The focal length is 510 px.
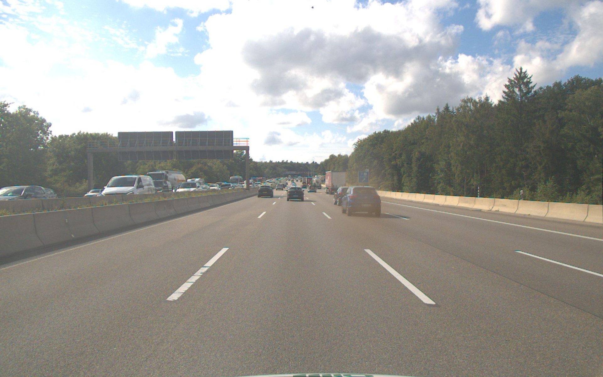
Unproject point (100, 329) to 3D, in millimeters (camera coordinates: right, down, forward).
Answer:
(-2201, 1463, 5411)

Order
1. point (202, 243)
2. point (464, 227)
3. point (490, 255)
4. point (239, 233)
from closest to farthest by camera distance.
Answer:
point (490, 255)
point (202, 243)
point (239, 233)
point (464, 227)

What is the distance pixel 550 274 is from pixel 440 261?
2.10 m

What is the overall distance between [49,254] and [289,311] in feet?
23.3

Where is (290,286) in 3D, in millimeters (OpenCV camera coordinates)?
(-237, 1482, 7797)

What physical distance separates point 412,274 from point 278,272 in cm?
240

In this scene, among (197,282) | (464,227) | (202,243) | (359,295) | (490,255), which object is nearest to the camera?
(359,295)

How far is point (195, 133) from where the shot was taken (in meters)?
79.5

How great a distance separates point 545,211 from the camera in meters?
26.5

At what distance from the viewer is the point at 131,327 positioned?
18.2 feet

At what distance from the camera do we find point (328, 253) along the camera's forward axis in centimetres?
1164

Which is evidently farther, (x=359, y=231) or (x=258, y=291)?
(x=359, y=231)

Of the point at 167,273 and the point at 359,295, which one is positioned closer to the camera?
the point at 359,295

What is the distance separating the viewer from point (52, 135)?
243 ft

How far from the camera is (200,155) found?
79.5 meters

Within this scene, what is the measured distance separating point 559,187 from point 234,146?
164 feet

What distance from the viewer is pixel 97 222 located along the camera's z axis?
15.6 metres

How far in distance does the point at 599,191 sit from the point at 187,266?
216 ft

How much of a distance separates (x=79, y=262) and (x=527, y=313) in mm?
8128

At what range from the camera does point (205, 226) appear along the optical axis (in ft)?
62.7

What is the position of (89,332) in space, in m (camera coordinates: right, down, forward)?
(-2.28, 1.47, 5.32)

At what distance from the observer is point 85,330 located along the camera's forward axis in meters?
5.45

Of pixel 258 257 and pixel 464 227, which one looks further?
pixel 464 227
